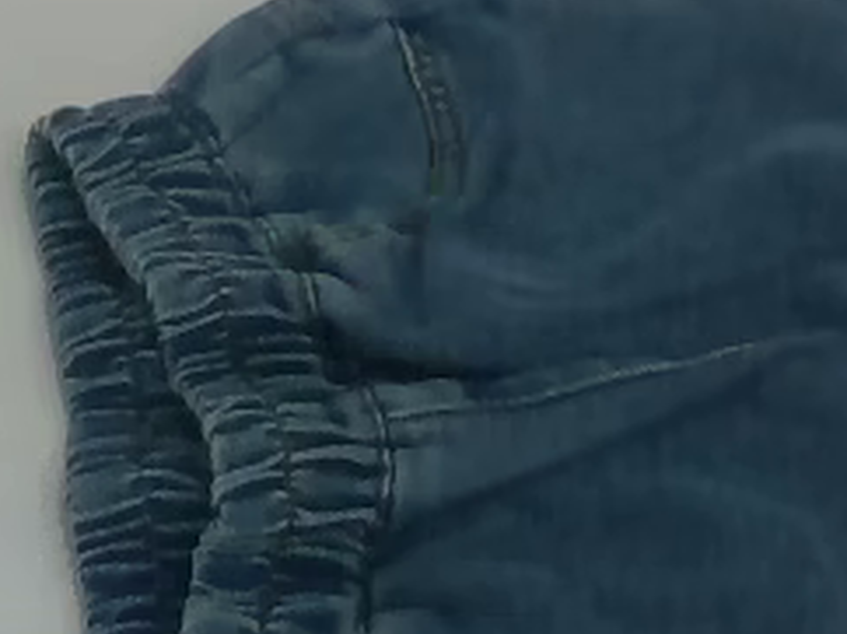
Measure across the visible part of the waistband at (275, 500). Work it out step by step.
Physical size ≈ 7.7 cm
Opposite edges: (71, 525), (391, 486)
Size in the image = √((391 - 71)² + (525 - 486)²) = 322 px
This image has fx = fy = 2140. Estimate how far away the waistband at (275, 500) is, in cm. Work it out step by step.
Distance = focal length × physical size / size in the image = 2140 × 7.7 / 322 = 51.2 cm
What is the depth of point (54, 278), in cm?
56.2
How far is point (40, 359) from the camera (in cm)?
57.4
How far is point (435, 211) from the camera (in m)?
0.568
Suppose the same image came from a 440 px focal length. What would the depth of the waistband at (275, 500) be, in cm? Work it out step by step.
Distance = focal length × physical size / size in the image = 440 × 7.7 / 322 = 10.5 cm
